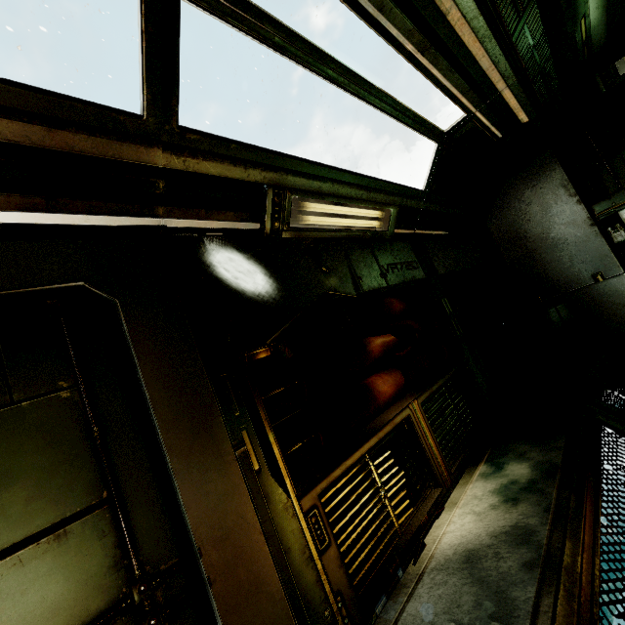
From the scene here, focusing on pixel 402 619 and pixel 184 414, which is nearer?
pixel 184 414

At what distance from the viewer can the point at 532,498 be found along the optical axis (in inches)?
94.3

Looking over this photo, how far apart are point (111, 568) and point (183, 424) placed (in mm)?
582

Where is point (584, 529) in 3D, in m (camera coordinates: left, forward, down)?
(-1.77, 2.03, 1.41)

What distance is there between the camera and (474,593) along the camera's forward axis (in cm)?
183

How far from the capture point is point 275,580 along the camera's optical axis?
1.55m

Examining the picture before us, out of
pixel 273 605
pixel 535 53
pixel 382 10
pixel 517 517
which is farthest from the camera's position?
pixel 535 53

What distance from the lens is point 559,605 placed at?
159 cm

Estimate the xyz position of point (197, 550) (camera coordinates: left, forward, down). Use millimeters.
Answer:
(519, 1412, 1075)

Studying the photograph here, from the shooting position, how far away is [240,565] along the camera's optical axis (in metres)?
1.48

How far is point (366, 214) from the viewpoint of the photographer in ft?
11.2

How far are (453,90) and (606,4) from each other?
333 centimetres

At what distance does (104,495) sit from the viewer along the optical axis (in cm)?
131

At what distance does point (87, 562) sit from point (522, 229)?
26.2 ft

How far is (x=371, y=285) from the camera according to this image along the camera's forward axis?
333 centimetres

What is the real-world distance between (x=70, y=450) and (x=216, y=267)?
48.5 inches

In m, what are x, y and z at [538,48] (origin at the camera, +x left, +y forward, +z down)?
(-2.49, 3.45, -2.91)

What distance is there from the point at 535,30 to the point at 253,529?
5.01 meters

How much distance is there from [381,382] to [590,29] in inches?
220

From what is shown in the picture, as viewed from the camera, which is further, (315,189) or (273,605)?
(315,189)

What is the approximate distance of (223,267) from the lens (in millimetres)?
2121

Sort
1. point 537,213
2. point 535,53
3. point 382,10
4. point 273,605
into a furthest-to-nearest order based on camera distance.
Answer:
point 537,213, point 535,53, point 382,10, point 273,605
